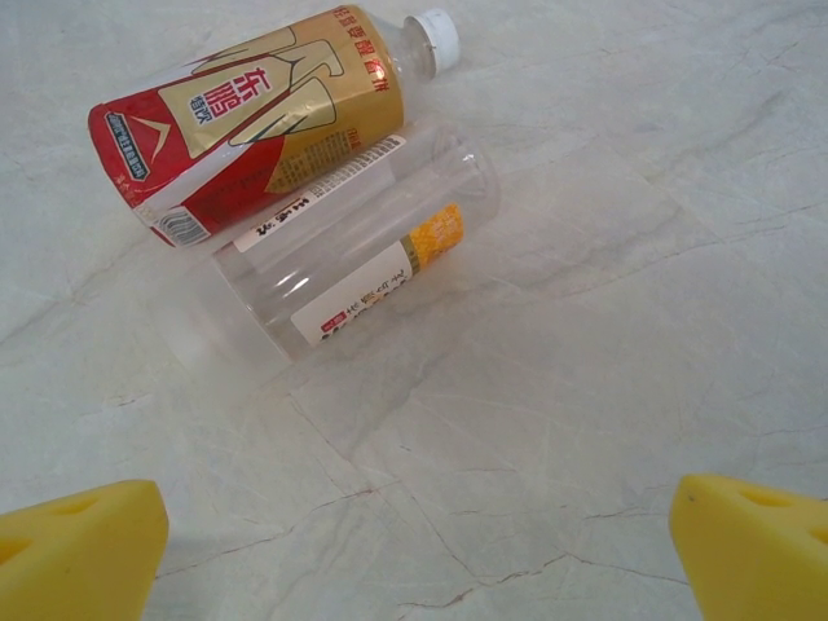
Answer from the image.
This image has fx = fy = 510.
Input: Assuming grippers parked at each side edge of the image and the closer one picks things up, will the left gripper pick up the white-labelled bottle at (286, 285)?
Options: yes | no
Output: yes
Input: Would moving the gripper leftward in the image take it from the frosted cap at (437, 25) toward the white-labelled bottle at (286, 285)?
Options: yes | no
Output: yes
